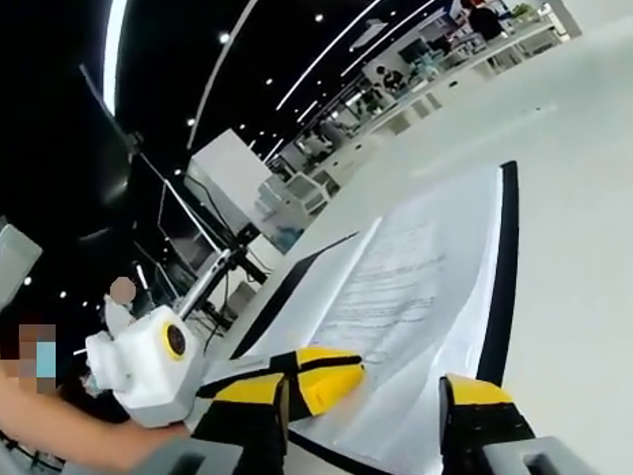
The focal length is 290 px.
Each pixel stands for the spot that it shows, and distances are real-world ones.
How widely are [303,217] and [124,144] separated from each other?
337.4 cm

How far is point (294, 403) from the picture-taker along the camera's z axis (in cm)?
16.9

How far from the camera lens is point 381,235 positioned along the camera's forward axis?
0.349 m

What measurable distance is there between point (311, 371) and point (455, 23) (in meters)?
5.417

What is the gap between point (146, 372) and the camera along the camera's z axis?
15.1 centimetres

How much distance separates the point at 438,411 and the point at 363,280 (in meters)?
0.185

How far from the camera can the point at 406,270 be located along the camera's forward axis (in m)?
0.244

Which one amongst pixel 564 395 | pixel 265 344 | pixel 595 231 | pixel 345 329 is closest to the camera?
pixel 564 395

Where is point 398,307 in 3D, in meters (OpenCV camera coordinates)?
(0.063, 0.054, 0.212)

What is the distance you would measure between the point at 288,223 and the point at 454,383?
416.4 centimetres

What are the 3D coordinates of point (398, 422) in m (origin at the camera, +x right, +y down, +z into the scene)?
(0.040, 0.098, 0.124)

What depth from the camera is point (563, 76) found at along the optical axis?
31.5 centimetres

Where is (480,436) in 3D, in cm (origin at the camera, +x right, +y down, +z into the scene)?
(4.2, 5.3, 5.3)

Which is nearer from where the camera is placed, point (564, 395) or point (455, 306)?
point (564, 395)

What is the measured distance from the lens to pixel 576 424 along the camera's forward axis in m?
0.059

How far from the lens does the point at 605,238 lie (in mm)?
105

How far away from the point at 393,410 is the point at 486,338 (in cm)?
6.8

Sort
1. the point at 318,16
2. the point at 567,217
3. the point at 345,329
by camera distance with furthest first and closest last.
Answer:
the point at 318,16, the point at 345,329, the point at 567,217

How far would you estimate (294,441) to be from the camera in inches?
7.39

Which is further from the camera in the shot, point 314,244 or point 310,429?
point 314,244

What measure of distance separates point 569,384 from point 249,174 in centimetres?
496.0

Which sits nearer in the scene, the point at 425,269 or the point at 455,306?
the point at 455,306

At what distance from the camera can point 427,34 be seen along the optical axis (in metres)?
3.793
